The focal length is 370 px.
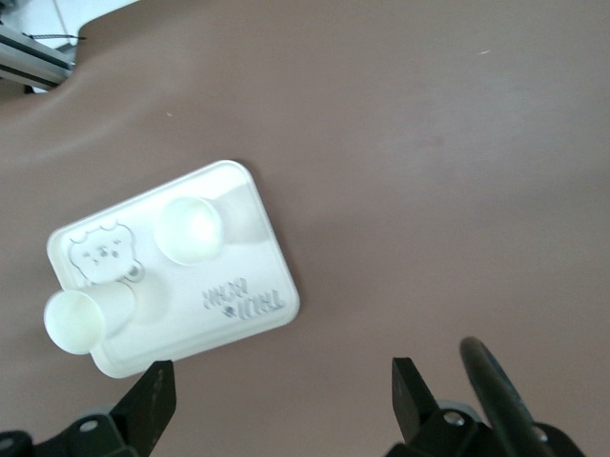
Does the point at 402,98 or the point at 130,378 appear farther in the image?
the point at 130,378

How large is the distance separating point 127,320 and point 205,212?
0.182 metres

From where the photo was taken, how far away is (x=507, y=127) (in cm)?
41.8

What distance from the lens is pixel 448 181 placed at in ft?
1.421

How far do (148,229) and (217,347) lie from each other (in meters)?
0.184

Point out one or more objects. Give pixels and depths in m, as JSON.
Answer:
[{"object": "tray", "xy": [257, 276], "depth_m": 0.475}]

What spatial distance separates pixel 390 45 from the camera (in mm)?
423

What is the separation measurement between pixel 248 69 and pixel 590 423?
1.963ft

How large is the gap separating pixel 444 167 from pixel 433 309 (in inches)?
6.85

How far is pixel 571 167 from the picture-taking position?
0.414m

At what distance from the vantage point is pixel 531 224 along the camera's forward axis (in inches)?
16.79

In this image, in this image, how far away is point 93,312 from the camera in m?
0.434

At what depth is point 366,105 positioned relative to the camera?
43.5 cm

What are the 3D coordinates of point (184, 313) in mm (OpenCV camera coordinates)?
(-165, 113, 495)

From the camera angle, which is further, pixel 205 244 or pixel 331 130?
pixel 205 244

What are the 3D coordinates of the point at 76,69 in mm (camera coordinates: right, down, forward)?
(-298, -207, 472)

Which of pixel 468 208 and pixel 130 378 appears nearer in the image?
pixel 468 208

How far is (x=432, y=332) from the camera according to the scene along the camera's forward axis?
0.457 meters
